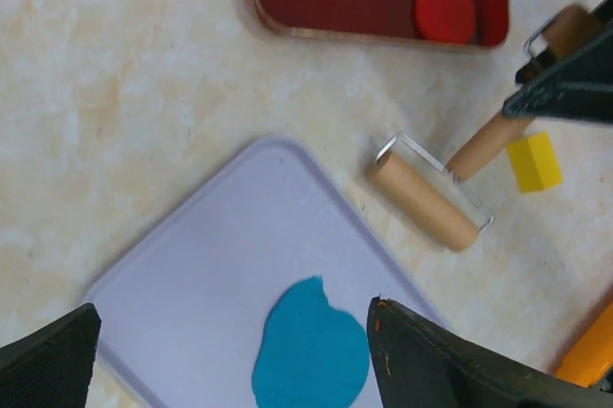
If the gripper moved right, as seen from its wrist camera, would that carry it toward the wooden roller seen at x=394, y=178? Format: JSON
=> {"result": "yes"}
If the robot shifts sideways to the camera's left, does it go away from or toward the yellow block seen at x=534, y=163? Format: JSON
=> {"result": "away from"}
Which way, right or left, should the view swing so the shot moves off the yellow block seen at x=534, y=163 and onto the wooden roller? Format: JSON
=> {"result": "left"}
